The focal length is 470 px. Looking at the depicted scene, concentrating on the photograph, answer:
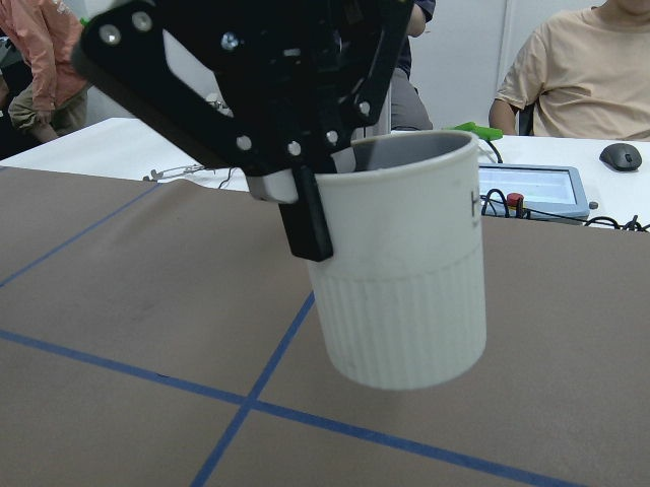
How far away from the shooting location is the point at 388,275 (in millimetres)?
181

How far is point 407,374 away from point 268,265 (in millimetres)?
409

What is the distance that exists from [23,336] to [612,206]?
0.96 metres

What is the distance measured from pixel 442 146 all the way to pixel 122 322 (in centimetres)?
43.3

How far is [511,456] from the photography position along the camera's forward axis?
0.35 meters

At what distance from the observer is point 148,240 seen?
0.67m

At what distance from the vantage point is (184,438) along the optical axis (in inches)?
14.92

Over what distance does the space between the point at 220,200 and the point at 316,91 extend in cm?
63.2

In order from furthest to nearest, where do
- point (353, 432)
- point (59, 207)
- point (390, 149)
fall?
point (59, 207) → point (353, 432) → point (390, 149)

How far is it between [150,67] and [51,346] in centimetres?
45.3

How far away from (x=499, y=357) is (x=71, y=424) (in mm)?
381

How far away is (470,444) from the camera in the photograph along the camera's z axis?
0.36m

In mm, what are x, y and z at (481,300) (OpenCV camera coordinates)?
(69, 26, 207)

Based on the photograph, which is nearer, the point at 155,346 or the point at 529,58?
the point at 155,346

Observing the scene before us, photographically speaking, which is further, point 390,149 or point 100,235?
point 100,235

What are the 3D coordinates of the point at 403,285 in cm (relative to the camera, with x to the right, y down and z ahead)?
(3.0, 1.7, 18.3)

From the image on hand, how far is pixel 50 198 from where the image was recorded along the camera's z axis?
32.62 inches

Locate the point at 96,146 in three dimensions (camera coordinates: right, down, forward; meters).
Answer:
(-0.682, -0.284, 1.396)

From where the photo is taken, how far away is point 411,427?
37.5 centimetres

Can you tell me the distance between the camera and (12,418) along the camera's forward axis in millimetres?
407

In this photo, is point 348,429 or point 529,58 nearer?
point 348,429

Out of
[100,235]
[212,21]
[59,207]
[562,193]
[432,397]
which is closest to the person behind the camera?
[212,21]

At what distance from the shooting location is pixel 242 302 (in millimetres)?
531
